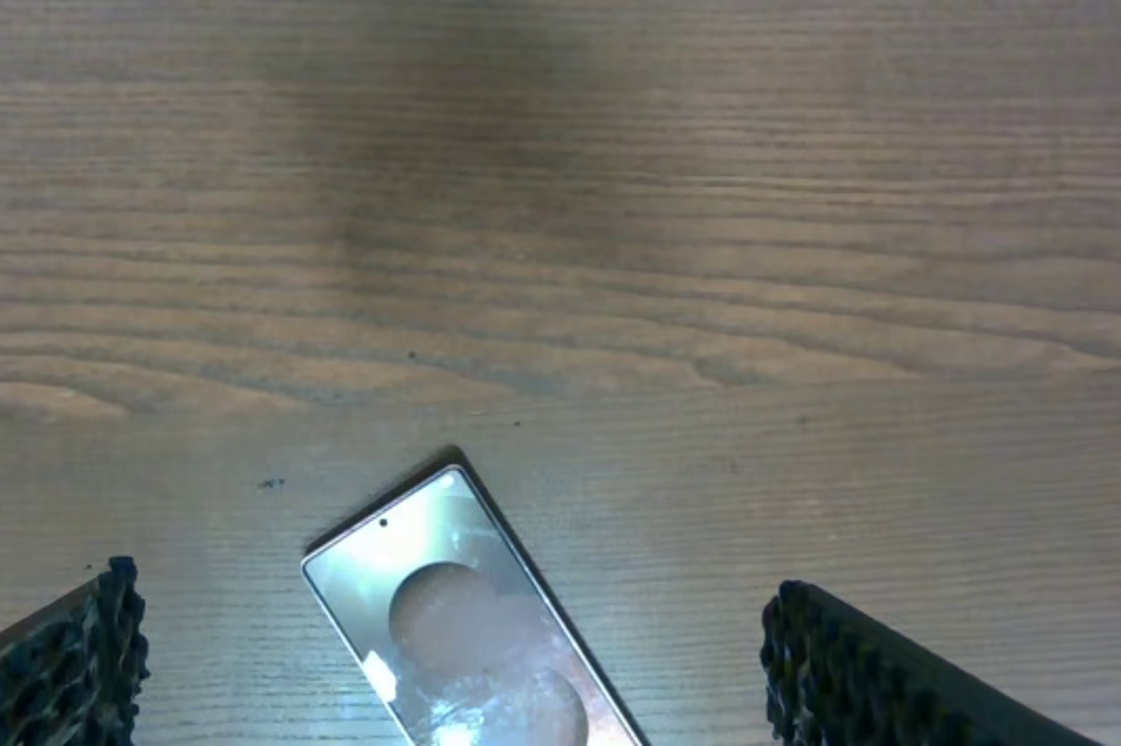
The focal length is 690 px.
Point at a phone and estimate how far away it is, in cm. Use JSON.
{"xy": [476, 662], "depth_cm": 27.6}
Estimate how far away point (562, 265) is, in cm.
29.5
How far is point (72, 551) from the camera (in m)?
0.274
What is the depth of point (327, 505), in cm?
28.2
